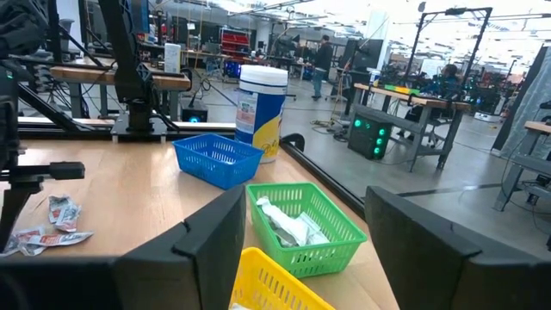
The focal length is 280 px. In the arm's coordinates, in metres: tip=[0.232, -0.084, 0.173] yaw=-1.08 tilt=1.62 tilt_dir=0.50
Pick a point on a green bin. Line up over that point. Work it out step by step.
Green bin: at (308, 261)
Going straight down, the gripper lands: below the image
Error right in the image ≈ 0.054 m
Error up in the image ≈ 0.184 m
Image right, in the arm's axes = (cos(yaw), sin(yaw)) = (cos(-1.08), sin(-1.08)) = (0.471, -0.882)
Image up, in the arm's axes = (-sin(yaw), cos(yaw)) = (0.882, 0.471)
Move = error right × image right + error up × image up = 0.054 × (0.471, -0.882) + 0.184 × (0.882, 0.471) = (0.188, 0.039) m
Goal = tip + move = (0.232, -0.084) + (0.188, 0.039) = (0.420, -0.045) m
Length of the move = √(0.188² + 0.039²) = 0.192 m
Lined up to begin with (within 0.02 m)? 0.192 ≥ 0.02, so no
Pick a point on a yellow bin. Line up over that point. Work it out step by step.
Yellow bin: at (269, 288)
Going straight down, the gripper lands: below the image
Error right in the image ≈ 0.006 m
Error up in the image ≈ 0.119 m
Image right, in the arm's axes = (cos(yaw), sin(yaw)) = (cos(-1.08), sin(-1.08)) = (0.471, -0.882)
Image up, in the arm's axes = (-sin(yaw), cos(yaw)) = (0.882, 0.471)
Move = error right × image right + error up × image up = 0.006 × (0.471, -0.882) + 0.119 × (0.882, 0.471) = (0.108, 0.051) m
Goal = tip + move = (0.232, -0.084) + (0.108, 0.051) = (0.340, -0.033) m
Length of the move = √(0.108² + 0.051²) = 0.119 m
Lined up to begin with (within 0.02 m)? 0.119 ≥ 0.02, so no
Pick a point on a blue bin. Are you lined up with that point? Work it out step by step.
Blue bin: at (215, 166)
Going straight down, the gripper lands: below the image
Error right in the image ≈ -0.103 m
Error up in the image ≈ 0.388 m
Image right, in the arm's axes = (cos(yaw), sin(yaw)) = (cos(-1.08), sin(-1.08)) = (0.471, -0.882)
Image up, in the arm's axes = (-sin(yaw), cos(yaw)) = (0.882, 0.471)
Move = error right × image right + error up × image up = -0.103 × (0.471, -0.882) + 0.388 × (0.882, 0.471) = (0.294, 0.274) m
Goal = tip + move = (0.232, -0.084) + (0.294, 0.274) = (0.526, 0.190) m
Length of the move = √(0.294² + 0.274²) = 0.402 m
Lined up (within 0.02 m)? 0.402 ≥ 0.02, so no
